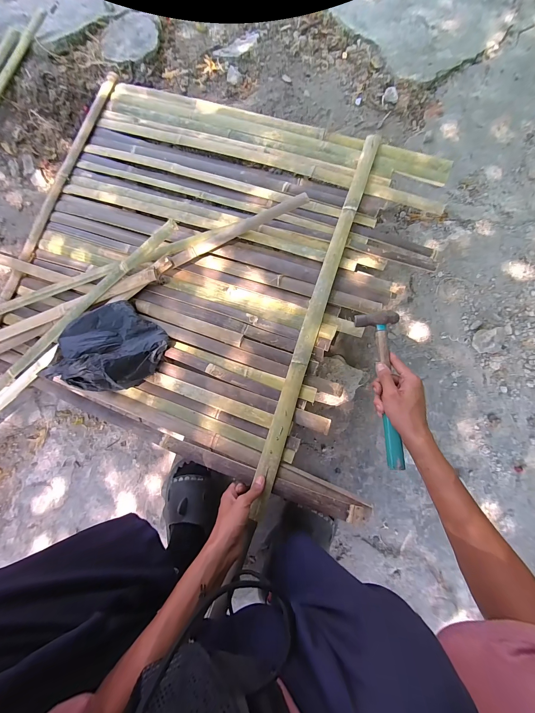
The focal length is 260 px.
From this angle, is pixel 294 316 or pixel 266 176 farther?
pixel 266 176

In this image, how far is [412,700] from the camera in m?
0.195

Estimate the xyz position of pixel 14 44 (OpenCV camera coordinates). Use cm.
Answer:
(-75.4, -93.0, 76.8)

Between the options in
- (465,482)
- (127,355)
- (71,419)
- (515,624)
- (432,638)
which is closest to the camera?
(432,638)

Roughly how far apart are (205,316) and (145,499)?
1.607 ft

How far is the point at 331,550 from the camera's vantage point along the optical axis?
2.083ft

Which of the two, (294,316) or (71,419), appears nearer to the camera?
(294,316)

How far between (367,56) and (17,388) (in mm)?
1472

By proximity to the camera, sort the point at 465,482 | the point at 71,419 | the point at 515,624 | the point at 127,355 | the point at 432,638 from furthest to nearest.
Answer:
the point at 71,419
the point at 465,482
the point at 127,355
the point at 515,624
the point at 432,638

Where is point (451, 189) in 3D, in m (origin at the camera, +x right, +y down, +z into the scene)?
(0.550, -0.500, 0.772)

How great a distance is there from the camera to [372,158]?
643 millimetres

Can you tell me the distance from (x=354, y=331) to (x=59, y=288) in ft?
2.409

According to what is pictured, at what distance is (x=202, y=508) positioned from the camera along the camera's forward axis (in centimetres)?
58.1

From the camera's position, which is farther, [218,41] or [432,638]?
[218,41]

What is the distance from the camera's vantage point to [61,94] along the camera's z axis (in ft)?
2.554

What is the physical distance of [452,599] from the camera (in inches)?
23.62

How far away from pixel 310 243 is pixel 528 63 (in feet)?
3.428

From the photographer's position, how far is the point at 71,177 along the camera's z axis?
2.459 ft

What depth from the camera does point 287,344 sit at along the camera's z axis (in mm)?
563

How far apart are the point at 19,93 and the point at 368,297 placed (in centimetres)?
117.1

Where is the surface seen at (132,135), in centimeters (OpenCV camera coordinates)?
(-39.8, -65.2, 76.0)

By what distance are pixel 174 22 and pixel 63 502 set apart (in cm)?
156.7

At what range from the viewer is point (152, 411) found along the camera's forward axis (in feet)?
1.896
